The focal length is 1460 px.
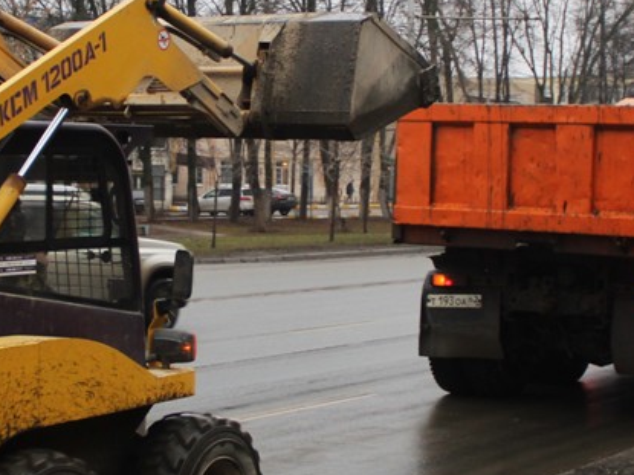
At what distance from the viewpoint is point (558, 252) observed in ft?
38.9

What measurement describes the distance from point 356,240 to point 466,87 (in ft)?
68.6

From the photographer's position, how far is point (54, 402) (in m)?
5.50

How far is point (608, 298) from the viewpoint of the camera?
1207 cm

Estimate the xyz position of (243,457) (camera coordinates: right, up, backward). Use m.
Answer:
(-0.33, -0.98, -6.45)

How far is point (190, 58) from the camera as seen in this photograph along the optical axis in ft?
23.8

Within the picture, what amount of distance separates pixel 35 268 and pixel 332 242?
122 feet

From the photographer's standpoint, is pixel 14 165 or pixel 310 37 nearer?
pixel 14 165

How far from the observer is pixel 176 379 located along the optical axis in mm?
6285

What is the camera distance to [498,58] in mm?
64279

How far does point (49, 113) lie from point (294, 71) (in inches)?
64.9

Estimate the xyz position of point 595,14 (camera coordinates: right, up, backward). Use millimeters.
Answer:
(12472, 10019, -66295)

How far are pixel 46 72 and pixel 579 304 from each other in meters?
7.12

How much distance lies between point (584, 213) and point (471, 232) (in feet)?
3.38

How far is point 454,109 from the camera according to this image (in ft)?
38.4

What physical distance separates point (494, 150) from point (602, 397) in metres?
2.75

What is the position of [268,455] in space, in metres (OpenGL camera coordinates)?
(-0.33, -1.47, -9.79)

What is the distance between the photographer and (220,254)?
120 feet

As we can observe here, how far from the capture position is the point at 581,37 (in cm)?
6651
